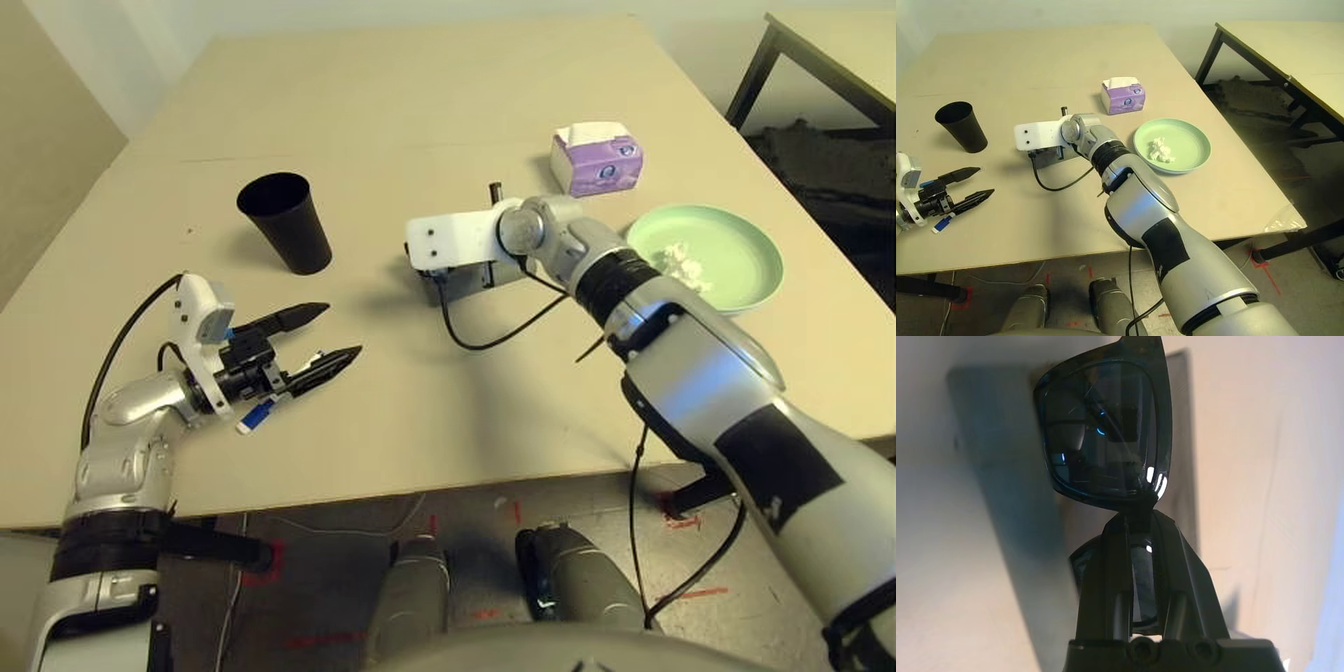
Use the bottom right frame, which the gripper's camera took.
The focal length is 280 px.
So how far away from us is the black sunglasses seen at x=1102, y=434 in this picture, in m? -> It's roughly 0.113 m from the lens.
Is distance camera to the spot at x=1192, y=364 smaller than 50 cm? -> yes
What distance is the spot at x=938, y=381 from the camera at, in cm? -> About 11.0 cm.
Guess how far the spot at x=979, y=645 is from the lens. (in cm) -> It's about 14.0 cm away.
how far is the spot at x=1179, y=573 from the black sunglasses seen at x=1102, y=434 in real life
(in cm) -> roughly 6.2 cm
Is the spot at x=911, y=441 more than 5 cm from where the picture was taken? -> yes
